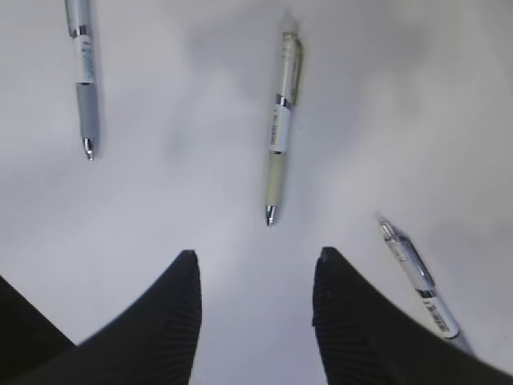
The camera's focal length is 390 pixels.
Input: How far away is the grey pen at (397, 242) from the hand's fingertips? [centimetres]
Output: 19.4
